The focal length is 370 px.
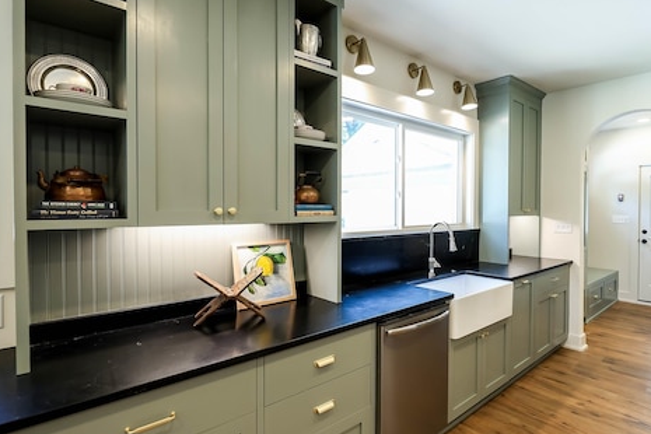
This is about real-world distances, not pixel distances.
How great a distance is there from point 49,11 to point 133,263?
3.28 feet

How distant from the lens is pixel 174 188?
1.49m

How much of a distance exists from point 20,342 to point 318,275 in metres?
1.27

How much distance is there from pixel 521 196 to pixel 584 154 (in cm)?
74

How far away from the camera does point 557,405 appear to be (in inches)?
97.4

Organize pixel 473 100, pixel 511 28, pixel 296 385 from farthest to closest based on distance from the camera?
pixel 473 100 > pixel 511 28 > pixel 296 385

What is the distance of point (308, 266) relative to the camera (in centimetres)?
218

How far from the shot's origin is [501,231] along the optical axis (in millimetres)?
3273

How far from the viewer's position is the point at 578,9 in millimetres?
2073

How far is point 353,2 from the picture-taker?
7.05 ft

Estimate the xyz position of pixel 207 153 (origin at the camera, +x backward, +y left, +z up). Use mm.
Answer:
(-1560, 474, 262)

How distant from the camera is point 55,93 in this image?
132 cm

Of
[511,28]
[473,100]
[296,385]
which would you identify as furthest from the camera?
[473,100]

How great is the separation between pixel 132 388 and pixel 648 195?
6417mm

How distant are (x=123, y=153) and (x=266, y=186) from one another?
566mm

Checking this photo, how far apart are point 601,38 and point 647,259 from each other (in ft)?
13.4

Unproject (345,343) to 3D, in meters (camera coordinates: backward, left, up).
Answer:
(-1.63, -0.10, -0.56)

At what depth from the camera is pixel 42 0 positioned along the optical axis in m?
1.36

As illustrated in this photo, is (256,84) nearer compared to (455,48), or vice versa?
(256,84)

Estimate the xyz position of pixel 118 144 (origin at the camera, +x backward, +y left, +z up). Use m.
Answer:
(-1.56, 0.82, 0.29)

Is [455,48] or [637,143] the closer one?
[455,48]

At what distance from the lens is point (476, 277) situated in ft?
9.23

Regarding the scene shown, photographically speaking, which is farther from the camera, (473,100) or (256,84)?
(473,100)
